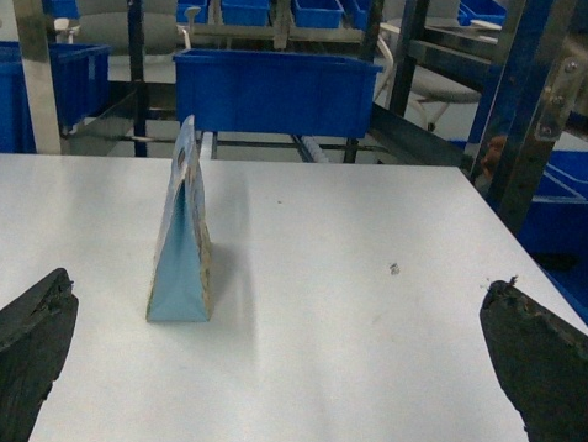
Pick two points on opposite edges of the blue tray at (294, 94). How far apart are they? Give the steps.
True size ≈ 42.5 cm
Opposite edges: (176, 88), (371, 98)
Size in the image = sqrt((371 - 176)^2 + (98 - 88)^2) = 195 px
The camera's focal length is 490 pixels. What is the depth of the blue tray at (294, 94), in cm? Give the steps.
Depth = focal length * true size / size in the image = 490 * 42.5 / 195 = 106.8 cm
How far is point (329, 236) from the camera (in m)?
0.580
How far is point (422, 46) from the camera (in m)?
1.154
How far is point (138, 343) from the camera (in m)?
0.419
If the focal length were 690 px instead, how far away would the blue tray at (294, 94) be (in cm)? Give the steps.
Depth = focal length * true size / size in the image = 690 * 42.5 / 195 = 150.4 cm
